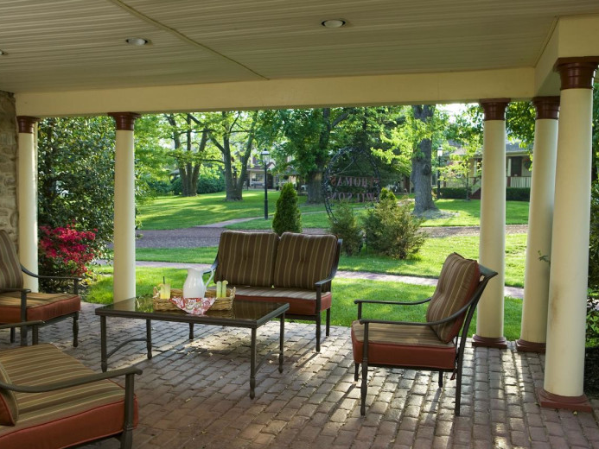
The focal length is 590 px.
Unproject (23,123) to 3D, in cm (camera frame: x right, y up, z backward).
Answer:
(-343, 125, -732)

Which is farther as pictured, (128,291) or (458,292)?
(128,291)

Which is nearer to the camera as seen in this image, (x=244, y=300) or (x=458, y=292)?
(x=458, y=292)

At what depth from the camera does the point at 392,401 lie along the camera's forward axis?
437 cm

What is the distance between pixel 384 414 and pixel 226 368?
5.16ft

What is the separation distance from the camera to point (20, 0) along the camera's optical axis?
3.67m

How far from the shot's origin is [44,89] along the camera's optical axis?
276 inches

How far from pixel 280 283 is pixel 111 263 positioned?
608cm

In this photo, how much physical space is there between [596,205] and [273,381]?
3164 mm

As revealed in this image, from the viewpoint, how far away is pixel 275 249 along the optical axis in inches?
255

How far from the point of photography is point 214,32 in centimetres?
441

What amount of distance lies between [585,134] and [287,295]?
118 inches

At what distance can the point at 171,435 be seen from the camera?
3723mm

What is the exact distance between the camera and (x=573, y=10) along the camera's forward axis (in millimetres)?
3853

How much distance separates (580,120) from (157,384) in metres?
3.68

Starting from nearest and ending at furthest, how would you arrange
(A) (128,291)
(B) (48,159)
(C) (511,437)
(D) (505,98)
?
(C) (511,437)
(D) (505,98)
(A) (128,291)
(B) (48,159)

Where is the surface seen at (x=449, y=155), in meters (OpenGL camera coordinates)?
(6.01, 2.75, -23.74)

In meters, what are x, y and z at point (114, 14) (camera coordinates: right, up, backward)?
(-1.24, 1.42, -3.96)

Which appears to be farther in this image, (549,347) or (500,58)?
(500,58)

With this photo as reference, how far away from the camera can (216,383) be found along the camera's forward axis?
4718 millimetres

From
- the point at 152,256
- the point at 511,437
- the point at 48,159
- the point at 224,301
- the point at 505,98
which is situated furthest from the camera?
the point at 152,256

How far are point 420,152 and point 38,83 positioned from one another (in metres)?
12.5

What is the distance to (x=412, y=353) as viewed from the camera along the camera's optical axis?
4097mm
